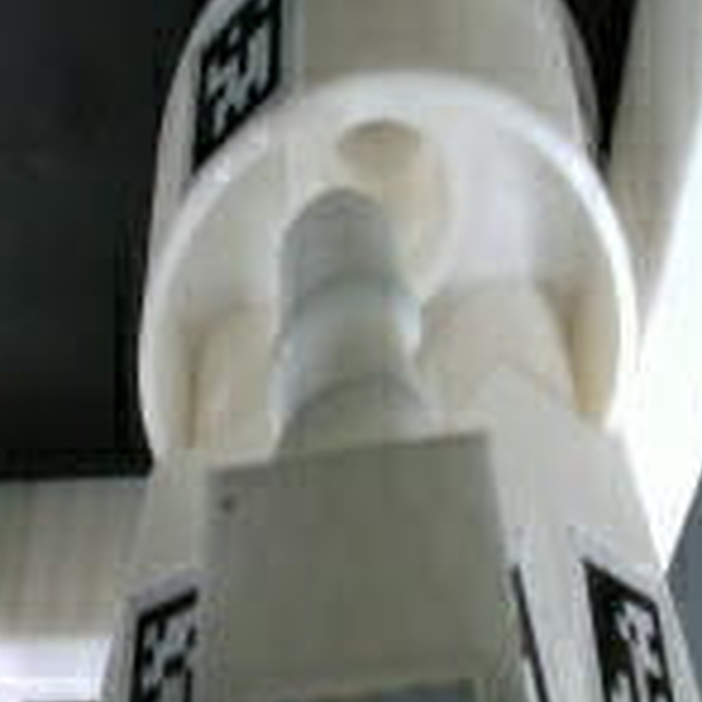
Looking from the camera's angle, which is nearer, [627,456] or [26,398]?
[627,456]

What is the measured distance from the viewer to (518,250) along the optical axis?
6.73 inches

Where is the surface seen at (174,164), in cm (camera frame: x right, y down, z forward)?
(-3.5, -2.1, 14.8)

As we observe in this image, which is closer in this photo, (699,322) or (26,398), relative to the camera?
(699,322)

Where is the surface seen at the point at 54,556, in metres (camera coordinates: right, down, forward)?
(-0.084, 0.033, 0.210)

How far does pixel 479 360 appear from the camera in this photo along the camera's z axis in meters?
0.164

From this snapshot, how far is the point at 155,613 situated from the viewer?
149mm

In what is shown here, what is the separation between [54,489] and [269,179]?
0.329 feet

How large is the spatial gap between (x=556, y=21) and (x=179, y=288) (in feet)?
0.263

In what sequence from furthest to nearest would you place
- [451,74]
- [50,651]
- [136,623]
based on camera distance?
[50,651] → [136,623] → [451,74]

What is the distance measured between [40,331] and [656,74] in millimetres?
146

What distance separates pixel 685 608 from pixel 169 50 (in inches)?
7.80

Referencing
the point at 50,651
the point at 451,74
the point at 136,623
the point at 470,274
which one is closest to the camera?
the point at 451,74

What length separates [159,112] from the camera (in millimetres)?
163

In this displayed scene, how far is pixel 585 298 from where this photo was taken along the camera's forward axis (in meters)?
0.162

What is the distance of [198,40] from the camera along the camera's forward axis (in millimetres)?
152

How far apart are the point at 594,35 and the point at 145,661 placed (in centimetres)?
11.6

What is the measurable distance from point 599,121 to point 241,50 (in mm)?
78

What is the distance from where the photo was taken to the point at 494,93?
0.430 ft

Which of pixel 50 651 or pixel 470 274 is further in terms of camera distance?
pixel 50 651

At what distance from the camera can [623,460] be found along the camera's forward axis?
0.163 m

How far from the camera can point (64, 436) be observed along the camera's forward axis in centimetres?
20.9

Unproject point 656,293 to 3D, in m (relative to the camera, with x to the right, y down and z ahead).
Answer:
(0.059, -0.006, 0.150)
